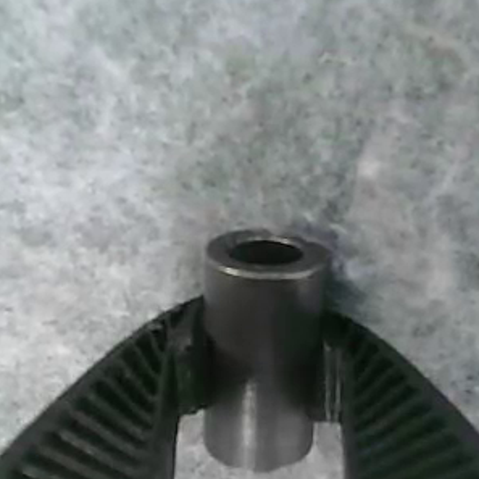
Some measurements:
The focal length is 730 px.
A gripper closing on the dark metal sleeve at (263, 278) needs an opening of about 0.017 metres.
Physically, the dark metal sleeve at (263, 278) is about 0.037 metres in length.
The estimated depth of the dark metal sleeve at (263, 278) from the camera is 0.105 metres.
